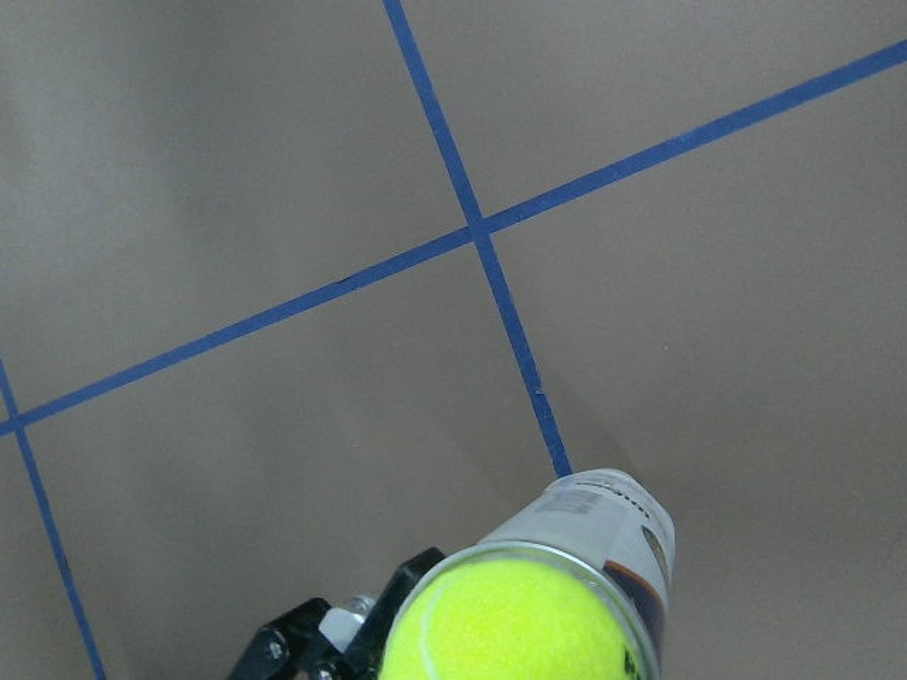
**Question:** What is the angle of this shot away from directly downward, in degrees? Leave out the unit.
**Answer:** 17

